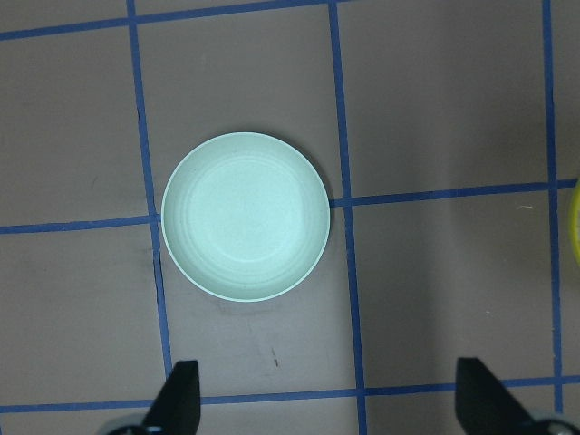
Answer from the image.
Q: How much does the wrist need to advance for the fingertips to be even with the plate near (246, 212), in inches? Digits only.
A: 14.1
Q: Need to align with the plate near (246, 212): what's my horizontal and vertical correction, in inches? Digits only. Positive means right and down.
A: [-2.7, -1.1]
